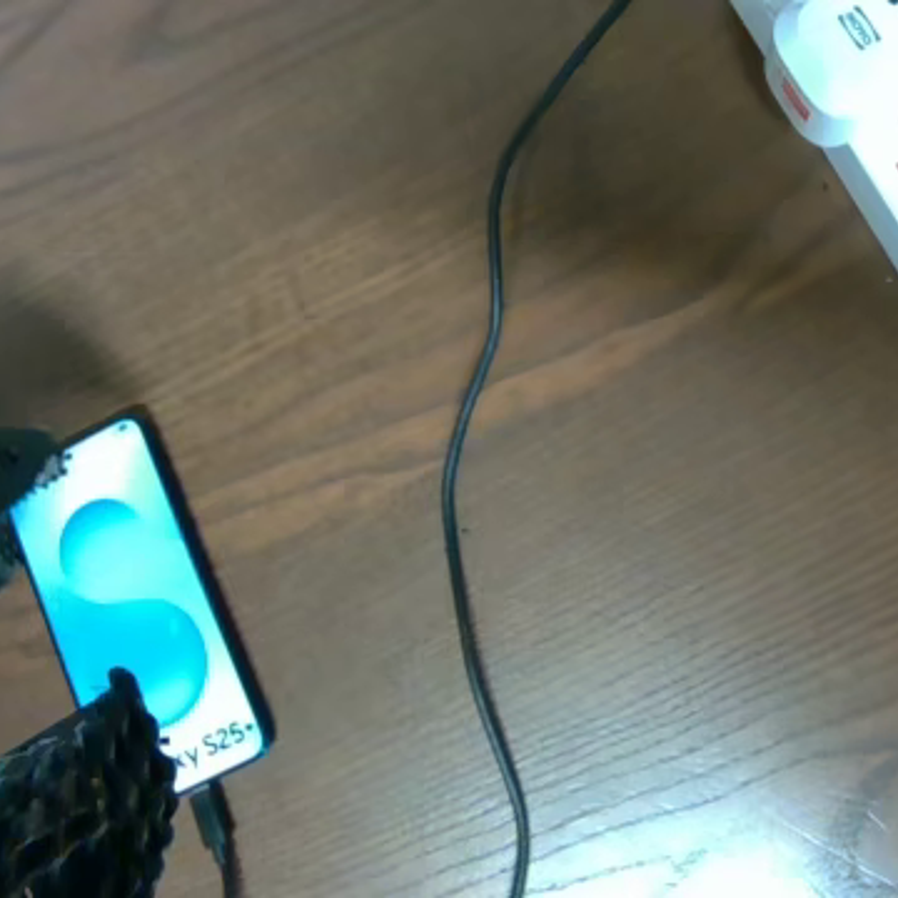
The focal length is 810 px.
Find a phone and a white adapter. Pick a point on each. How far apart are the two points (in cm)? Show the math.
Phone: at (113, 552), depth ≈ 34.8 cm
White adapter: at (889, 91), depth ≈ 28.1 cm
Offset in the image plane ≈ 35.0 cm
Depth offset = 34.8 − 28.1 = 6.7 cm
Straight-line distance = √(offset in the image plane² + depth offset²) = √(35.0² + 6.7²) = 35.6 cm
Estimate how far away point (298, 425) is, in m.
0.352
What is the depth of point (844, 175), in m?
0.328
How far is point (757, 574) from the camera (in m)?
0.321
